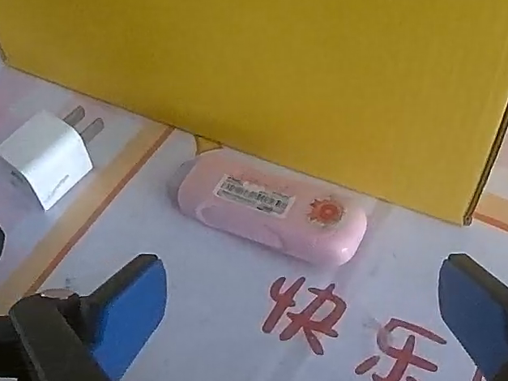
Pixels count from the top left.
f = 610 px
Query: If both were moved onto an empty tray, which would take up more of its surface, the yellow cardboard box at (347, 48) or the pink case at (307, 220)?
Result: the yellow cardboard box
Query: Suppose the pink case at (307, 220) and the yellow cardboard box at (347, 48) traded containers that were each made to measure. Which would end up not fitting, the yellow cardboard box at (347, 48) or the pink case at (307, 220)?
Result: the yellow cardboard box
